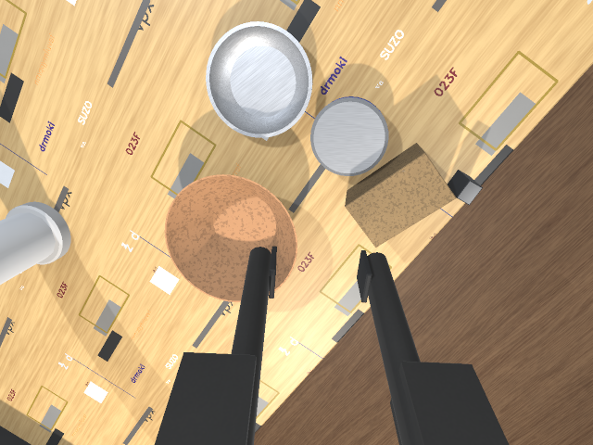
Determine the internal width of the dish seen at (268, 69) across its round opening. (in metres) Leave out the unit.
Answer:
0.112
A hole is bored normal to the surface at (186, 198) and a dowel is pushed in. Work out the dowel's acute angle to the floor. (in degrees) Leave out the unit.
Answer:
27
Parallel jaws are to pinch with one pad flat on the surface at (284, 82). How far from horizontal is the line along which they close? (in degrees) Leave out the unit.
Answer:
90
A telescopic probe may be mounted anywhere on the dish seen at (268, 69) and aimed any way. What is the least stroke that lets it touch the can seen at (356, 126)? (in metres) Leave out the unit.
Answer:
0.014
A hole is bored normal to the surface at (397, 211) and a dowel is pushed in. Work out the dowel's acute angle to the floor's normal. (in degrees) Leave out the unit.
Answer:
0
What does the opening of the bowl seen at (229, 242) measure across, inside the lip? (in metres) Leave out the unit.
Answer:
0.156
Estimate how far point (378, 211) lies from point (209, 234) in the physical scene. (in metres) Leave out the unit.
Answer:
0.226
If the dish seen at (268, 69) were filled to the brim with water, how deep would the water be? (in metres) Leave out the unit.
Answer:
0.021
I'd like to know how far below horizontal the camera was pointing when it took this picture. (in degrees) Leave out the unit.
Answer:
68
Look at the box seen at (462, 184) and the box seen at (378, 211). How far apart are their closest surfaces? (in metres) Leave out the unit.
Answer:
0.004
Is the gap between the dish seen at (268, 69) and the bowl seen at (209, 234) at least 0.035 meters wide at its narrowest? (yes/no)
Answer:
Yes
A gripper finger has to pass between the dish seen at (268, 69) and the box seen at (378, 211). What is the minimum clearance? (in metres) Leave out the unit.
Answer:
0.100
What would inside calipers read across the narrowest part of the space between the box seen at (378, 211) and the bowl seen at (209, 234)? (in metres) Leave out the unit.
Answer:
0.060
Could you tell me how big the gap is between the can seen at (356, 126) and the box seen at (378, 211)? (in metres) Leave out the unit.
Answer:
0.010
